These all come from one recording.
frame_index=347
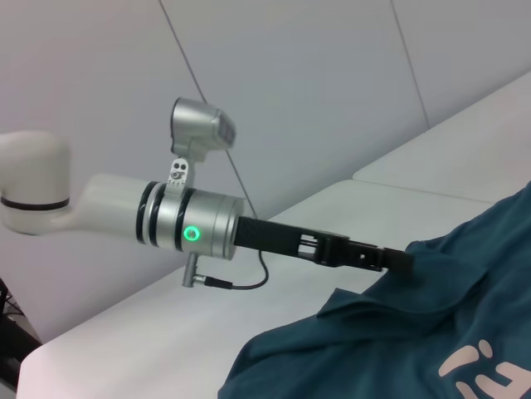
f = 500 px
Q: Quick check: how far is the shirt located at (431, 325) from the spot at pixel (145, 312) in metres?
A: Roughly 0.435 m
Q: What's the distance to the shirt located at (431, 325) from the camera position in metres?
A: Roughly 0.429 m
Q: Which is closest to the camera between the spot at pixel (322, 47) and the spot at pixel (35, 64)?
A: The spot at pixel (35, 64)
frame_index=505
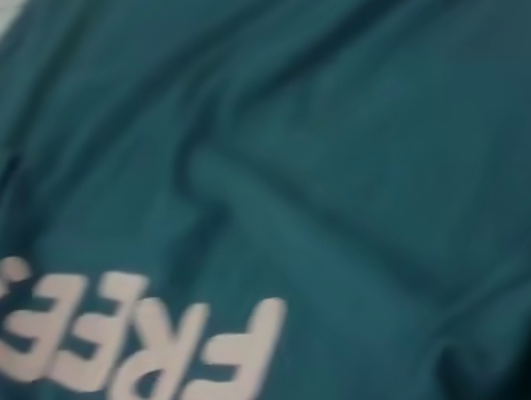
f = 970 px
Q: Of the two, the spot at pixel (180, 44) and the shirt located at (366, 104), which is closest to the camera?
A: The shirt located at (366, 104)
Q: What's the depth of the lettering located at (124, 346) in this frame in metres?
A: Roughly 0.405 m
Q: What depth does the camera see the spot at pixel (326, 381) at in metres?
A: Roughly 0.342 m
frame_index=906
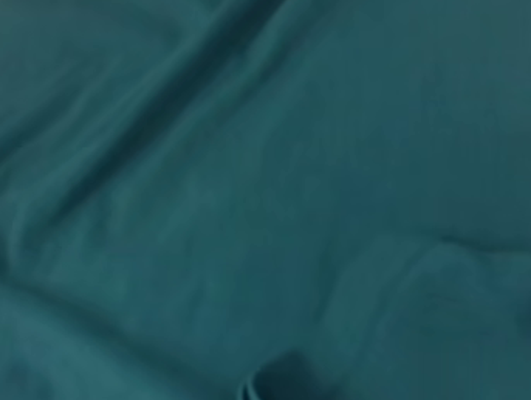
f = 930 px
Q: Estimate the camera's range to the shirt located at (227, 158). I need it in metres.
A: Roughly 0.355 m
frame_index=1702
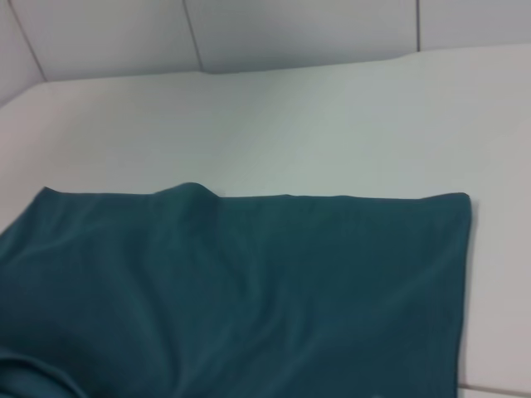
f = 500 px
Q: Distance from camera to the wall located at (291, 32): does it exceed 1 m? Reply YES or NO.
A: NO
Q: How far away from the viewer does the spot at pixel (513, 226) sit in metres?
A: Roughly 0.438 m
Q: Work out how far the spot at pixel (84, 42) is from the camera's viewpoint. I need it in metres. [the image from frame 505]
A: Roughly 0.576 m
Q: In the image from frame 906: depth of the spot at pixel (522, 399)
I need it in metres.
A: Roughly 0.239 m
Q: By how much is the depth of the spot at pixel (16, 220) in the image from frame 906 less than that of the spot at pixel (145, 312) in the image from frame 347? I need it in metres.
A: 0.336 m
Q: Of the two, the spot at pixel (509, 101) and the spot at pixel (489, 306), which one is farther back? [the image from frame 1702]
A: The spot at pixel (509, 101)
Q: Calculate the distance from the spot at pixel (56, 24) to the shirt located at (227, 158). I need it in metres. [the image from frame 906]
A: Roughly 0.177 m
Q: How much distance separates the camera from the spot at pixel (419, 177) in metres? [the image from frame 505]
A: Roughly 0.378 m
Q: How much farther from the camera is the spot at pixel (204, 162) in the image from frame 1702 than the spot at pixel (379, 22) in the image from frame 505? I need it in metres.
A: 0.201 m
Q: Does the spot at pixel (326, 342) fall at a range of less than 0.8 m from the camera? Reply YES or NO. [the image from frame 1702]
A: YES
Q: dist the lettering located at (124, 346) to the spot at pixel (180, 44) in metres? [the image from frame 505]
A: Roughly 0.183 m
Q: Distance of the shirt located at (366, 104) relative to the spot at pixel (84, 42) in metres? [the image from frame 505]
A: Roughly 0.225 m
